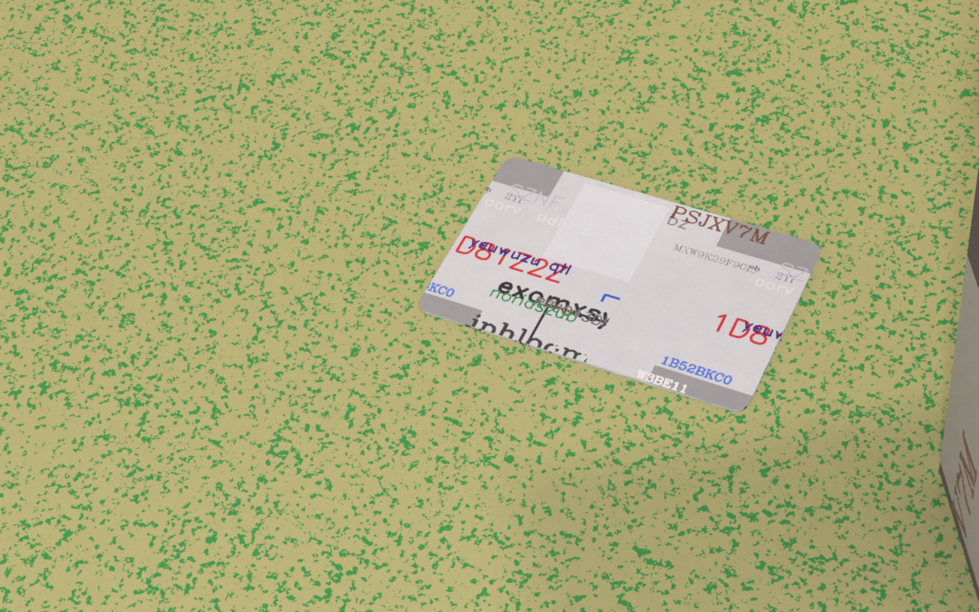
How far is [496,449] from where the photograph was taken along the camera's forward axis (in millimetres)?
480

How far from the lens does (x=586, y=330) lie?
0.497m

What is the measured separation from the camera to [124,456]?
1.604 feet

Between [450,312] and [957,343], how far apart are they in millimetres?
133

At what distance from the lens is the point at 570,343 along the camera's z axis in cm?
49.5

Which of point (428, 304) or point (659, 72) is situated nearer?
point (428, 304)

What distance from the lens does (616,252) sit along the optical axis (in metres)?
0.512

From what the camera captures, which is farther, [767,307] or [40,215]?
[40,215]

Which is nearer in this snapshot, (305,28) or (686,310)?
(686,310)

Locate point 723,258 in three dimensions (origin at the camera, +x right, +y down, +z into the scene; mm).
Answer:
(57, -12, 507)

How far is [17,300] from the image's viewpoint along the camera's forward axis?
0.522m

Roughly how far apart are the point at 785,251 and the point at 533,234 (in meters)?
0.063

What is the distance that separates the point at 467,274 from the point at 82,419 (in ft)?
0.329

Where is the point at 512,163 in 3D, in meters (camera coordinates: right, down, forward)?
(0.006, -0.037, 0.533)

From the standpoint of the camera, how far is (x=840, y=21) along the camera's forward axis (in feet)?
1.820

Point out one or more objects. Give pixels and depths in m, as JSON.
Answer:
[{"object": "card", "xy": [623, 282], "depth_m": 0.506}]

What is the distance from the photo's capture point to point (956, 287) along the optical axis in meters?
0.496

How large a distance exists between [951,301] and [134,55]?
0.768 feet
